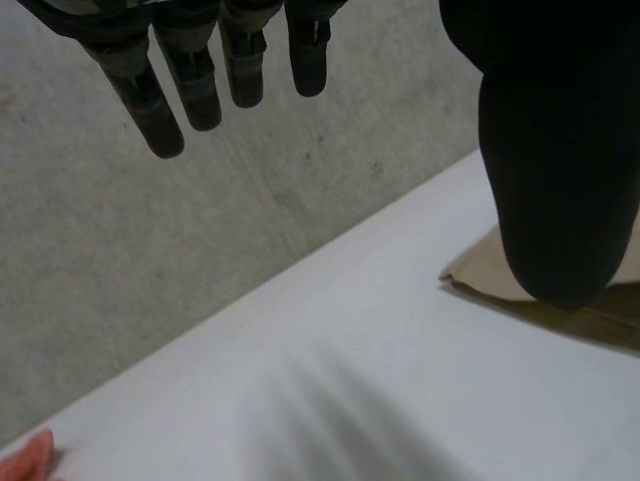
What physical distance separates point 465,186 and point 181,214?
44.9cm

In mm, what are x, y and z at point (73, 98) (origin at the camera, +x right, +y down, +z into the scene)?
(-346, -199, 551)

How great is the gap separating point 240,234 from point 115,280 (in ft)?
0.653

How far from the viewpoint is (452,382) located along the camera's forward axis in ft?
0.820

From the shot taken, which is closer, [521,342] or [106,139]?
[521,342]

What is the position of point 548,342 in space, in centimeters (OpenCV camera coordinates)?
(14.2, 6.4, 24.2)

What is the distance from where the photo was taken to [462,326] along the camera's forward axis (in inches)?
11.67

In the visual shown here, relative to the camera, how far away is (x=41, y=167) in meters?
0.543

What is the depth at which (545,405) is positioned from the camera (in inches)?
8.02

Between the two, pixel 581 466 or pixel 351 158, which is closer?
pixel 581 466

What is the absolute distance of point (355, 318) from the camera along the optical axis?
38.9 centimetres

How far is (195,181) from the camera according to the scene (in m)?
0.621

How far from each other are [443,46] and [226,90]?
0.445 metres

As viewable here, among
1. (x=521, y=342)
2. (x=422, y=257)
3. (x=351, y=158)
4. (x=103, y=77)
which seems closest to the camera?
(x=521, y=342)

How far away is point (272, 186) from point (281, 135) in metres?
0.088

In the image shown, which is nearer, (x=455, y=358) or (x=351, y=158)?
(x=455, y=358)

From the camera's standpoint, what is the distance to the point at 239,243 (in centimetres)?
65.4

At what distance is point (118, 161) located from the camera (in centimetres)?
57.8

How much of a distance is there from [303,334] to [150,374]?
0.835ft

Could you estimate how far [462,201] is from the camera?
0.559 metres

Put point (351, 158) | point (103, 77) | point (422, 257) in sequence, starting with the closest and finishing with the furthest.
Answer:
point (422, 257)
point (103, 77)
point (351, 158)

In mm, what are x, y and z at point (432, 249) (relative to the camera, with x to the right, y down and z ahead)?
(130, 10, 453)

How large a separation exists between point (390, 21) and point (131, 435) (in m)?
0.759
